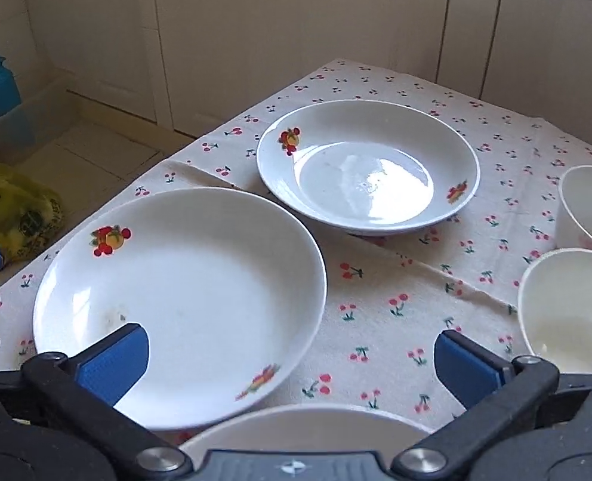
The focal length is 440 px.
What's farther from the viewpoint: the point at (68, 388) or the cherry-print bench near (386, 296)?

the cherry-print bench near (386, 296)

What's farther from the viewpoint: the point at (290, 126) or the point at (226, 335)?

the point at (290, 126)

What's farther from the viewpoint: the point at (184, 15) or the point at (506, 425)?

the point at (184, 15)

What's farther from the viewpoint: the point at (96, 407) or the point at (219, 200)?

the point at (219, 200)

